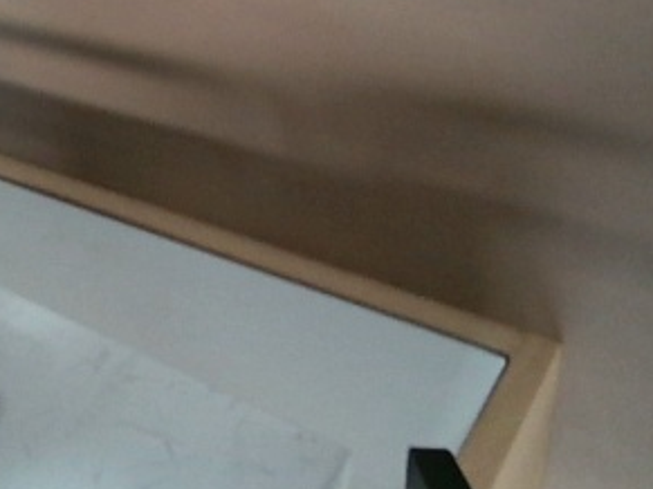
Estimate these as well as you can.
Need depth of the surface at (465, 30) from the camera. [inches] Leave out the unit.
8.9
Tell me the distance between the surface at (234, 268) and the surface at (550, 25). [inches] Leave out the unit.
5.5
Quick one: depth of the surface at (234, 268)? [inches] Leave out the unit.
12.0
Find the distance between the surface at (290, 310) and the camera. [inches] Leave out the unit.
11.3
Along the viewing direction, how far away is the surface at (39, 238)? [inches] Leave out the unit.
12.9
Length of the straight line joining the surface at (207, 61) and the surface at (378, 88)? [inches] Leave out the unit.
2.4
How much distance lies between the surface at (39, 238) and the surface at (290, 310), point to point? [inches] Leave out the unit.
4.3
